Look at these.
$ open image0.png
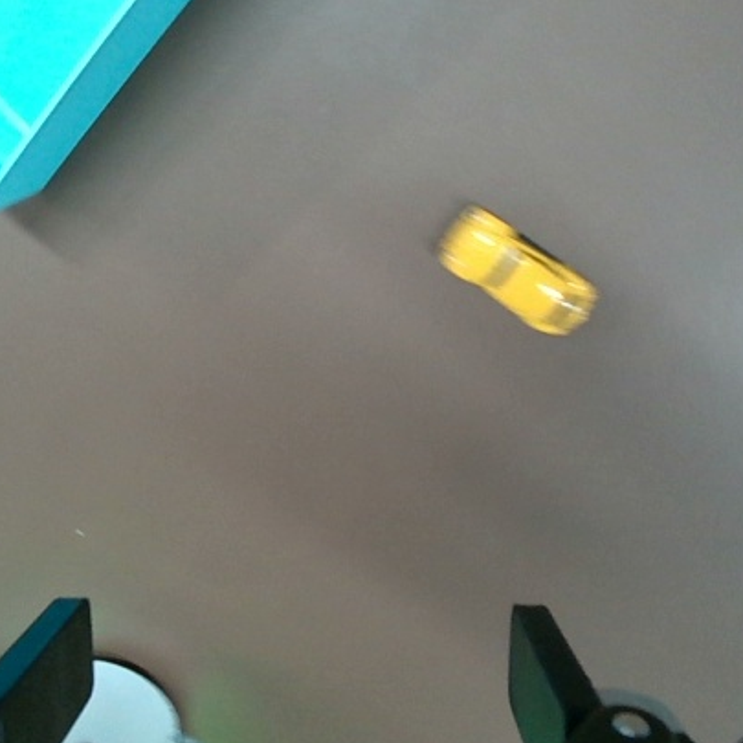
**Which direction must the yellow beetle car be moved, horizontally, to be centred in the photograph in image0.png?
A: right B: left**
B

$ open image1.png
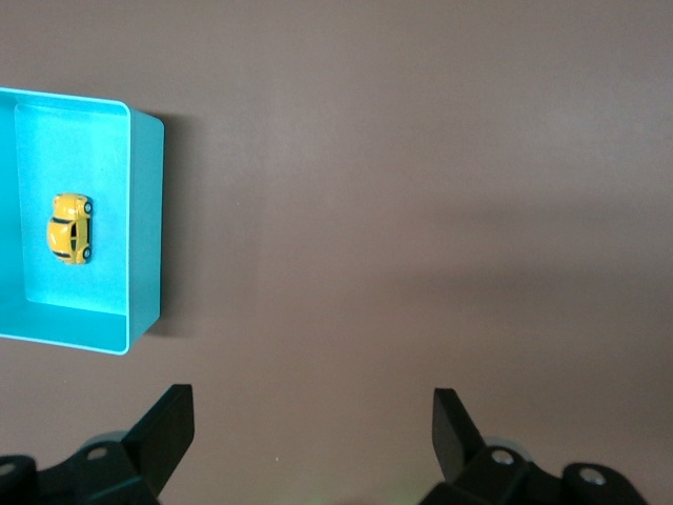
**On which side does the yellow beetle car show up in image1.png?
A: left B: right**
A

